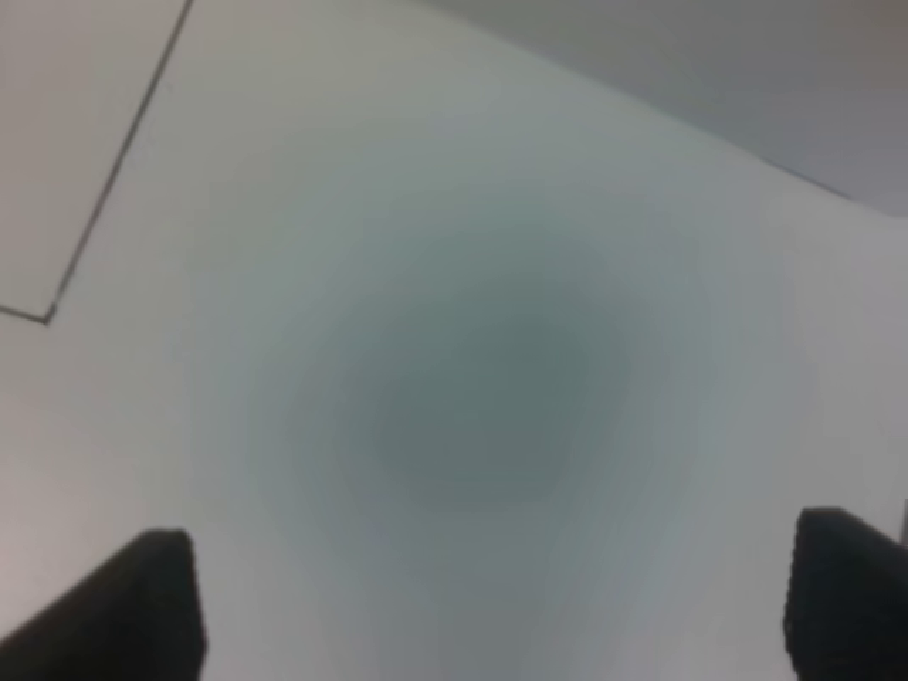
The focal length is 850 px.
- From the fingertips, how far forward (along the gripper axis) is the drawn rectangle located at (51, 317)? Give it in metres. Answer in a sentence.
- In the pointing direction, the distance still to close between the jaws and the drawn rectangle located at (51, 317) is 0.265 metres.
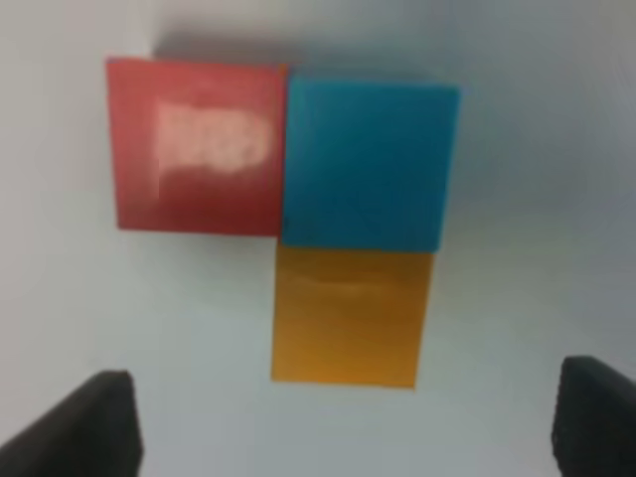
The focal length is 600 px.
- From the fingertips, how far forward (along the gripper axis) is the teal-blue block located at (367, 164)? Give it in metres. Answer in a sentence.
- In the pointing direction, the distance still to close between the jaws and the teal-blue block located at (367, 164) is 0.037 metres.
